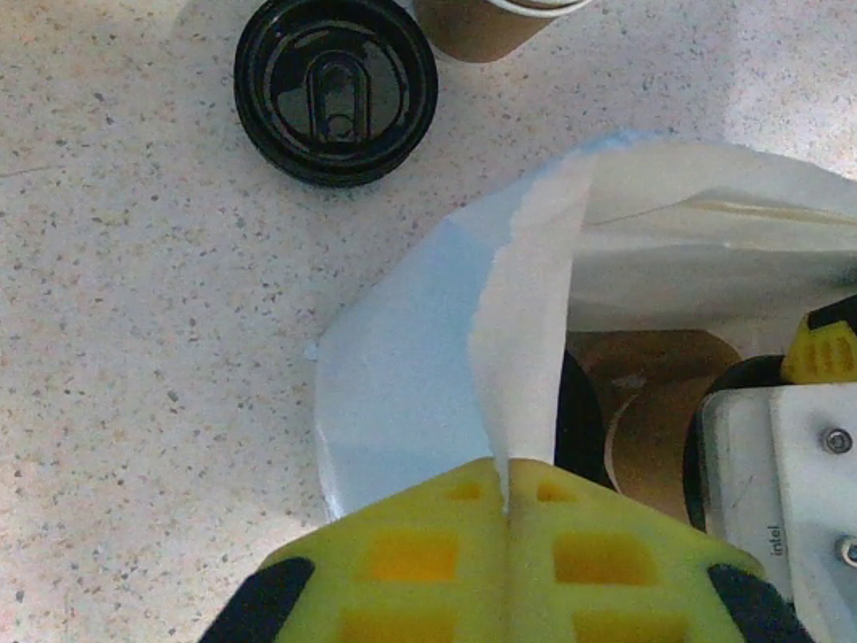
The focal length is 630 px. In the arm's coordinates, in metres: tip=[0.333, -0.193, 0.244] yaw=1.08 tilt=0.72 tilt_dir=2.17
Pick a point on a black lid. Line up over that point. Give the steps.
Black lid: pixel (335, 76)
Where the gripper would land: (332, 402)
Gap right in the image ≈ -0.008 m
Gap up in the image ≈ 0.153 m
Image right, in the arm's axes = (cos(yaw), sin(yaw)) = (cos(1.08), sin(1.08)) = (0.471, 0.882)
Image up, in the arm's axes = (-sin(yaw), cos(yaw)) = (-0.882, 0.471)
Move = gap right × image right + gap up × image up = -0.008 × (0.471, 0.882) + 0.153 × (-0.882, 0.471) = (-0.139, 0.065) m
Target = tip + move = (0.333, -0.193) + (-0.139, 0.065) = (0.194, -0.128) m
Distance to move = √((-0.139)² + 0.065²) = 0.153 m
Lined up to begin with (within 0.02 m)? 0.153 ≥ 0.02, so no
